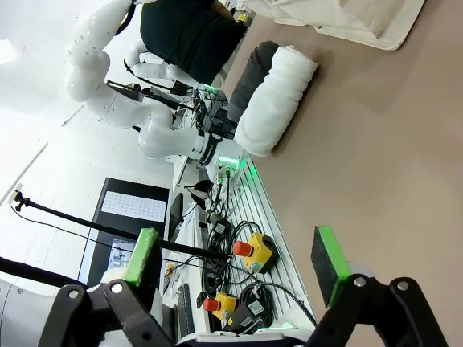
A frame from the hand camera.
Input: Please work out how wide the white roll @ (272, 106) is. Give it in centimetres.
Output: 8.4 centimetres.
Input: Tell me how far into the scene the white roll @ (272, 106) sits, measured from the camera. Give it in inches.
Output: 20.1 inches.
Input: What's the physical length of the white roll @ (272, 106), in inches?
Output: 8.2 inches.
